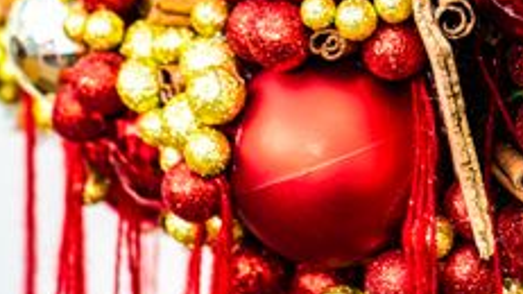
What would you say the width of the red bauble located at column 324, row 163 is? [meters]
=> 0.063 m
